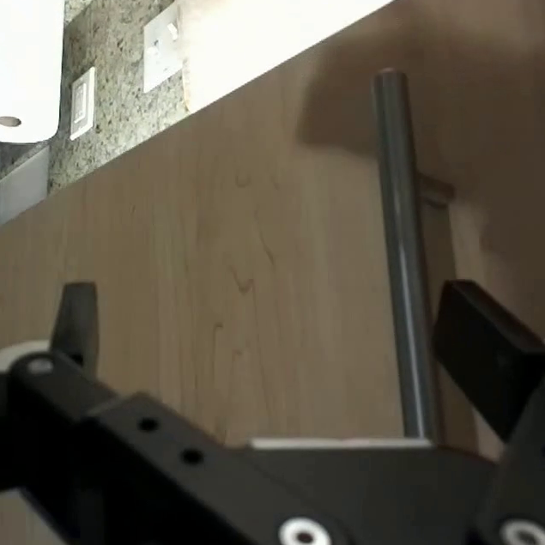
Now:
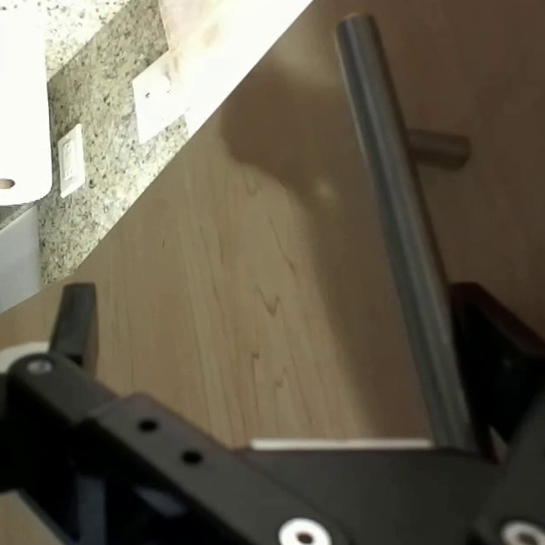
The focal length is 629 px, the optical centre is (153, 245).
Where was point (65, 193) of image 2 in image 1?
[74, 136]
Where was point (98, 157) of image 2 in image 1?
[106, 102]
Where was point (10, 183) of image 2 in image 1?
[17, 121]
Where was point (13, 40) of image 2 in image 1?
out of view
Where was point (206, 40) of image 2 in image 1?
out of view
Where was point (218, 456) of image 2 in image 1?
on the gripper
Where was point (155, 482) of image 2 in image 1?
on the gripper
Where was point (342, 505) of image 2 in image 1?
on the gripper
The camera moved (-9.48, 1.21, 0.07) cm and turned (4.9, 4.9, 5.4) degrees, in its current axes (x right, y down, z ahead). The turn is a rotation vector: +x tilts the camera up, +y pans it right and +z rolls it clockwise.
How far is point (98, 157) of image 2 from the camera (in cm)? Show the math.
In image 1: (106, 102)
Lens distortion: small
Corrected for the turn = (106, 102) rotated by (-4.9, -4.9, -5.4) degrees = (42, 164)
Parallax in x = 42 − 98 = -56 px
Pixels from centre = 42 − 153 = -111 px
Depth = (focal length × move right − pixels from centre × move ahead) / parallax = (629 × (-9.48) − (-111) × 0.07) / (-56) = (-5962.92 − (-7.77)) / (-56) = -5955.15 / (-56) = 106.3 cm
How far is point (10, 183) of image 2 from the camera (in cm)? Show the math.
In image 1: (17, 121)
Lens distortion: small
Corrected for the turn = (17, 121) rotated by (-4.9, -4.9, -5.4) degrees = (-47, 190)
Parallax in x = -47 − 10 = -57 px
Pixels from centre = -47 − 153 = -200 px
Depth = (focal length × move right − pixels from centre × move ahead) / parallax = (629 × (-9.48) − (-200) × 0.07) / (-57) = (-5962.92 − (-14)) / (-57) = -5948.92 / (-57) = 104.4 cm
